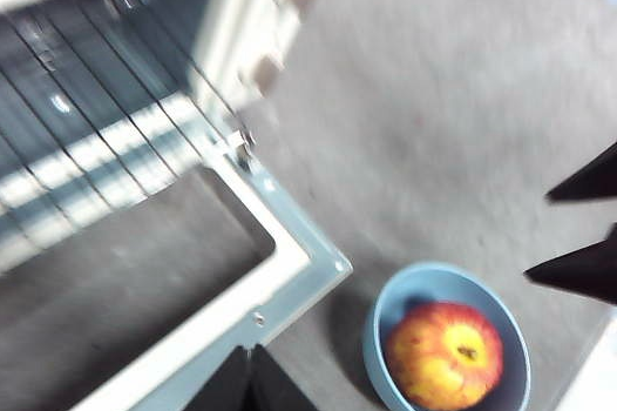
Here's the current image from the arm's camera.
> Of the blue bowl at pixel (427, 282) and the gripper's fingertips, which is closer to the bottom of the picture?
The gripper's fingertips
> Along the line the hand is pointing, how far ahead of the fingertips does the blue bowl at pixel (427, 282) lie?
0.264 m
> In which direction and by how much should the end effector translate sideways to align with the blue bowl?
Right by 0.134 m
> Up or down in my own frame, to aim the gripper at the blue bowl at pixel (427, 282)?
Down
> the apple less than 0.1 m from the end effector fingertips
No
